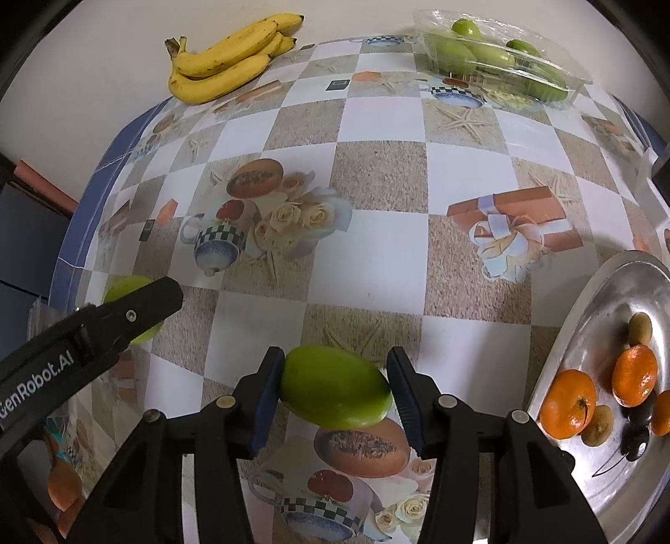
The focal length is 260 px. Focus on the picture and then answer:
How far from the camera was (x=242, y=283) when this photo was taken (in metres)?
0.16

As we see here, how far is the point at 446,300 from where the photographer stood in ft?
0.42

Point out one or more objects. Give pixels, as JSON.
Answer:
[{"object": "metal tray", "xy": [586, 310]}]

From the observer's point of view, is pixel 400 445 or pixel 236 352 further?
pixel 236 352

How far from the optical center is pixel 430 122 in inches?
6.18

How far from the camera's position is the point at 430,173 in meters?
0.15

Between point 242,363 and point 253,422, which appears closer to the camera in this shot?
point 253,422

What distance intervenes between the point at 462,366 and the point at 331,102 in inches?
9.00

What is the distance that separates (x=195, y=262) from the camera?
0.18 meters

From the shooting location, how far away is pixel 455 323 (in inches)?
4.84

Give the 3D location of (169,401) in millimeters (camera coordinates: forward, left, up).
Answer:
(152, 125, -86)

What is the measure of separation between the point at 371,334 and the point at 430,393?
0.06 meters

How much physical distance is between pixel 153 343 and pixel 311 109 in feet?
0.80

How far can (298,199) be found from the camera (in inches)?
6.54

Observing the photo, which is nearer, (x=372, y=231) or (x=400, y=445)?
(x=400, y=445)

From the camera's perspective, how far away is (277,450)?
0.413 feet

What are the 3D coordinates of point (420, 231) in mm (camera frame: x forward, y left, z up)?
(140, -50, 32)

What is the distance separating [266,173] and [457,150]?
14.3 cm
